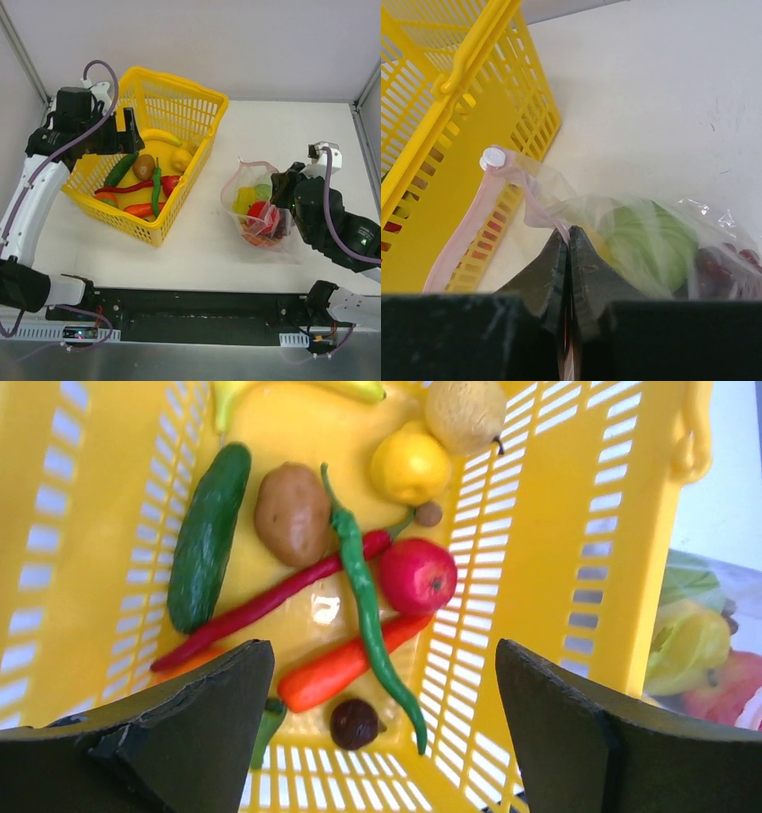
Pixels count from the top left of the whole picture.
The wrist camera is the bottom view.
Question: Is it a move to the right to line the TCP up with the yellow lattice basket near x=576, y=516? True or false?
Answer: True

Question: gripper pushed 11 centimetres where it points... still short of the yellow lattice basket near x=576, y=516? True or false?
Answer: True

